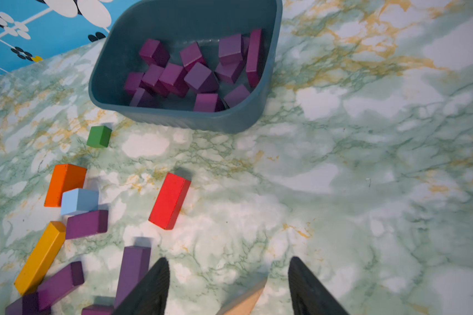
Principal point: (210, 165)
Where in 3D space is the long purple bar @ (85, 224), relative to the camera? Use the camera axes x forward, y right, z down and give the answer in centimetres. (24.9, -18.6, 7.9)
